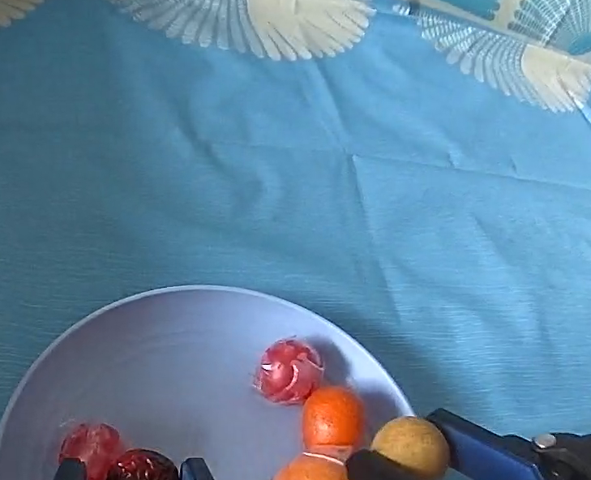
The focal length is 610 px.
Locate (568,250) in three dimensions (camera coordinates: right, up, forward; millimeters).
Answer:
(220, -2, 447)

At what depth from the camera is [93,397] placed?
0.251 meters

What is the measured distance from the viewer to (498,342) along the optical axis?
1.198 feet

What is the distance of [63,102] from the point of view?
0.392m

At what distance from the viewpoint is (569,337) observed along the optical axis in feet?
1.274

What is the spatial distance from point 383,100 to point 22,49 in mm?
292

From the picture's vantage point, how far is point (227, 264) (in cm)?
34.1

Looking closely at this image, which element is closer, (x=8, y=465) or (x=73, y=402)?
(x=8, y=465)

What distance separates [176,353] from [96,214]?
10.5 centimetres

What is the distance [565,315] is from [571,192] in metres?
0.146

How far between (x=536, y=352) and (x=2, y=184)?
13.81 inches

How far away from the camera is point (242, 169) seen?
396 millimetres

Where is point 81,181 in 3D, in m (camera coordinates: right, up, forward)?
(-0.127, 0.038, 0.348)

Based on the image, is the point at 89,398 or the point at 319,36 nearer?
the point at 89,398

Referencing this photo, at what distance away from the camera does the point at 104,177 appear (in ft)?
1.170

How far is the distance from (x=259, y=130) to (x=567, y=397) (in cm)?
27.4

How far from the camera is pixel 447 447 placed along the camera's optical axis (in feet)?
0.614

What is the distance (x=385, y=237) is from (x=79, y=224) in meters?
0.192

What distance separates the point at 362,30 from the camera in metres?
0.558

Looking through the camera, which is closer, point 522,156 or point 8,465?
point 8,465

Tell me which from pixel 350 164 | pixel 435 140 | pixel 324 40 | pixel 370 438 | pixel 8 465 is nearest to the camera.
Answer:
pixel 8 465

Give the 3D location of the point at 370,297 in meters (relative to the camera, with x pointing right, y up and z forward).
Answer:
(0.045, -0.033, 0.357)

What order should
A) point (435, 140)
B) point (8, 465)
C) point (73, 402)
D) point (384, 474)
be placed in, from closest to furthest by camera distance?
1. point (384, 474)
2. point (8, 465)
3. point (73, 402)
4. point (435, 140)
